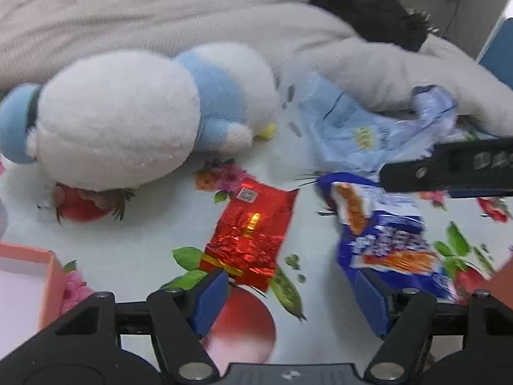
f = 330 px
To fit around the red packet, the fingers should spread five centimetres.
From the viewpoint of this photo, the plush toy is nineteen centimetres away.
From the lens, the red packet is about twenty-four centimetres away.
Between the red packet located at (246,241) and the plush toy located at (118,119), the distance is thirteen centimetres.
